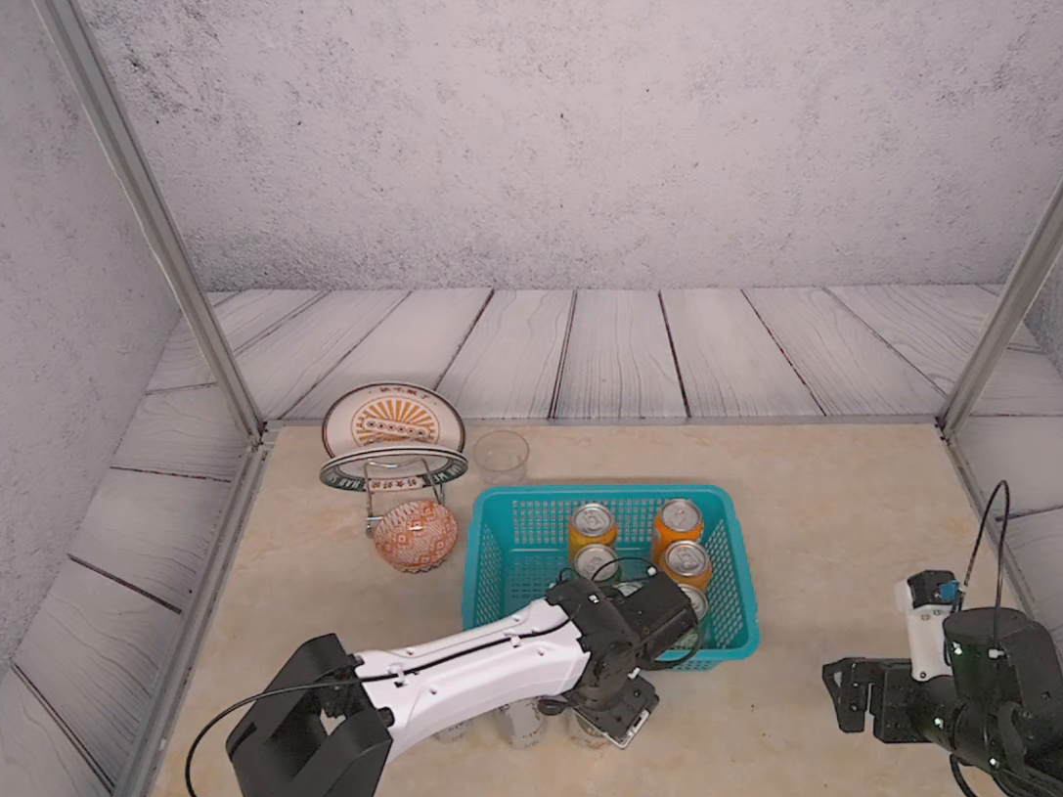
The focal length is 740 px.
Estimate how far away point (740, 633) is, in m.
0.89
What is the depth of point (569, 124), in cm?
90.4
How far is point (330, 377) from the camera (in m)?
1.21
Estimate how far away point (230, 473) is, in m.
1.22
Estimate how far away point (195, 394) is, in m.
1.11
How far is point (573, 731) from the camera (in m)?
0.90
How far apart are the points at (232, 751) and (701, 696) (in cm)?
59.1
